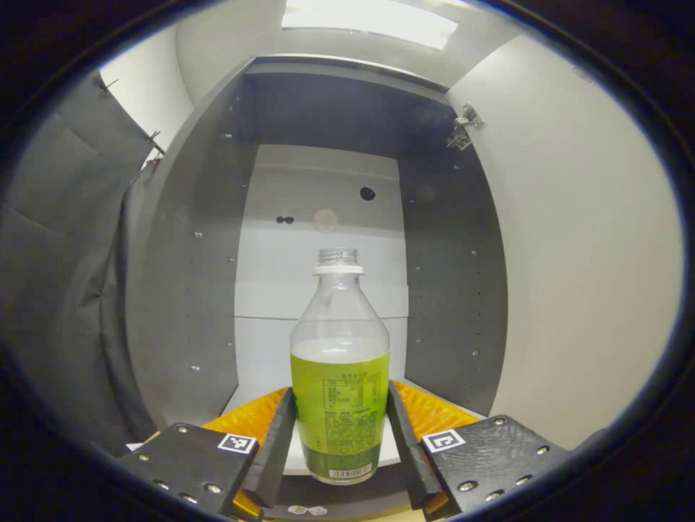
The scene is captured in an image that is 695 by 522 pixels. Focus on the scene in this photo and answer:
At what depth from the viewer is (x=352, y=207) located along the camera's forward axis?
52.5 cm

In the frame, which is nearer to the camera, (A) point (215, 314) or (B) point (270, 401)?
(B) point (270, 401)

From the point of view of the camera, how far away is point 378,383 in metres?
0.114

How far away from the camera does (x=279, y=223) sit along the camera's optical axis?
471 millimetres

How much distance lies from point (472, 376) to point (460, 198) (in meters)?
0.324

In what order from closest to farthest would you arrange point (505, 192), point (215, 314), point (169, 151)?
1. point (169, 151)
2. point (505, 192)
3. point (215, 314)

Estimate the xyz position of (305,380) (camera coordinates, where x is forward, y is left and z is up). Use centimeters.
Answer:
(11.4, 2.3, -7.7)

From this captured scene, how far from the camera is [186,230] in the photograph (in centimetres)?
19.7

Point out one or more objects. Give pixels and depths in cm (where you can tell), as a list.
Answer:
- clear bottle (340, 377)
- grey cabinet (321, 217): 49.8 cm

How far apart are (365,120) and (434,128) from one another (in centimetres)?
15.0

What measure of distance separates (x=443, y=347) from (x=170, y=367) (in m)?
0.402

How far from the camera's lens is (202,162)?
20.4cm

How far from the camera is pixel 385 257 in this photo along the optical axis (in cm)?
51.4

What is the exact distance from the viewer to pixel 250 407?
0.324 feet

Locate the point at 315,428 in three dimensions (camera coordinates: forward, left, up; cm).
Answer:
(10.6, 1.8, -11.7)

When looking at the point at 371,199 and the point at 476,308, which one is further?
the point at 371,199

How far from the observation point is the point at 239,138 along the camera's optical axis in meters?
0.331

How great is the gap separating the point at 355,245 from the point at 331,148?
12.28 inches
